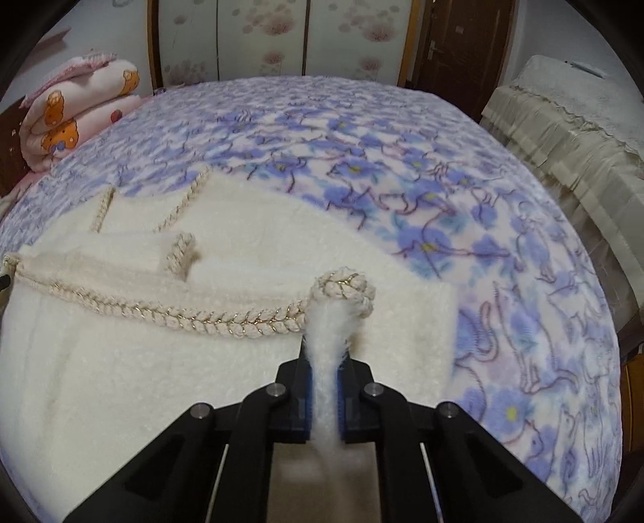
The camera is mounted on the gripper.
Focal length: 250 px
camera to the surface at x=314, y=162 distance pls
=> Maybe 11.3 inches.
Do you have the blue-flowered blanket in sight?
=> yes
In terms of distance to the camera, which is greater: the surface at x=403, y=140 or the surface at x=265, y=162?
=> I think the surface at x=403, y=140.
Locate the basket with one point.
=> I'd need a view that shows the basket, and this one doesn't.
